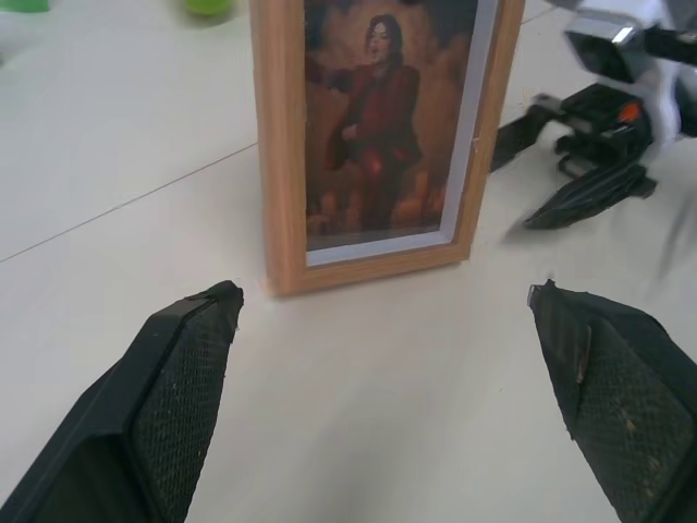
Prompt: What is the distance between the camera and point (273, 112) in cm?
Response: 17.3

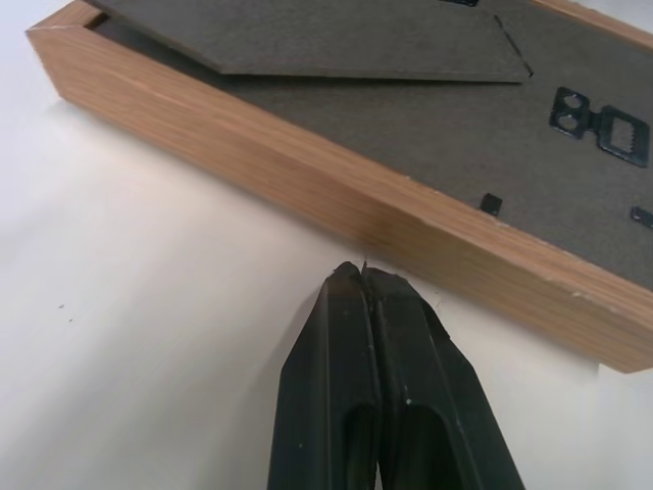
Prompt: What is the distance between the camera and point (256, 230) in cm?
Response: 10.6

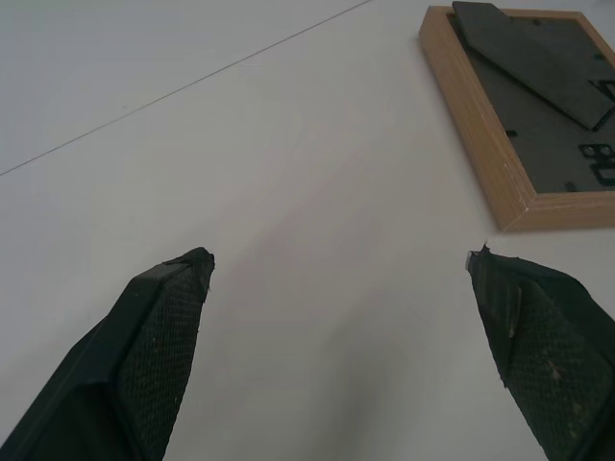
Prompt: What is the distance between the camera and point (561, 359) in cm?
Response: 6.4

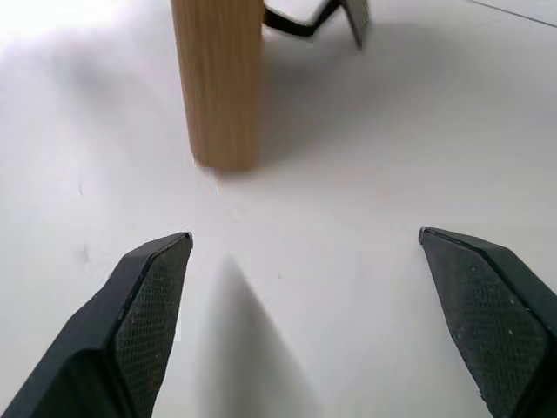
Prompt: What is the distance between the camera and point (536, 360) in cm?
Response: 5.8

